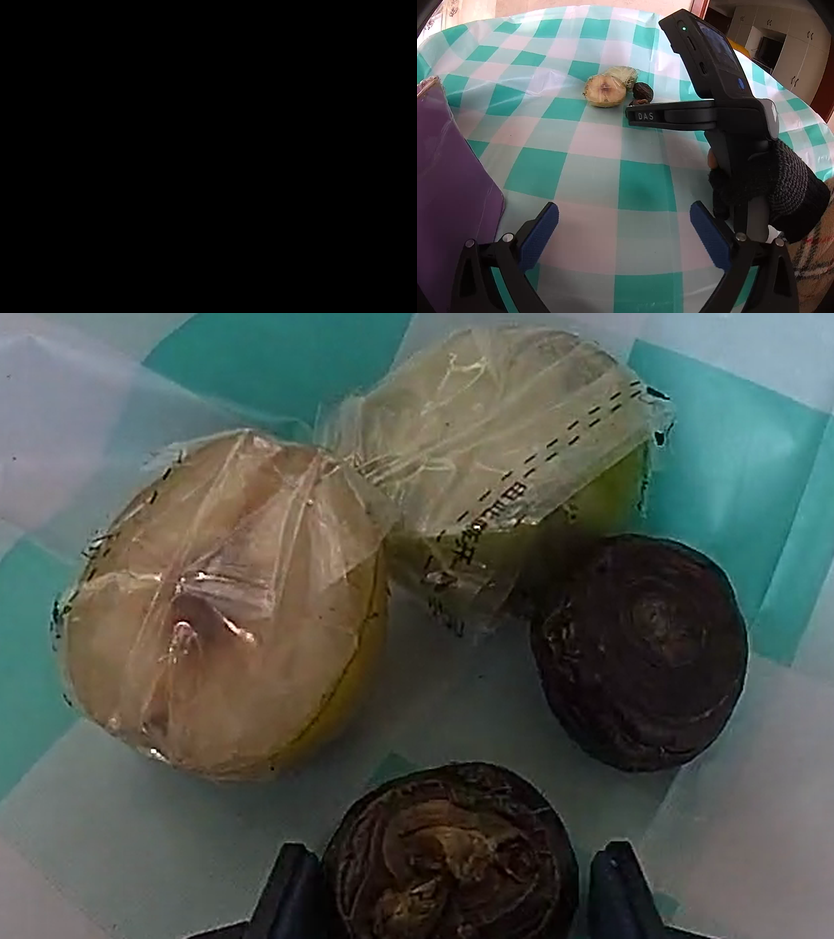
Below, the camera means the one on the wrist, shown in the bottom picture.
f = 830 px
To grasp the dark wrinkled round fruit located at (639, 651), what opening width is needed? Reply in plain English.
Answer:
I'd put it at 0.037 m.
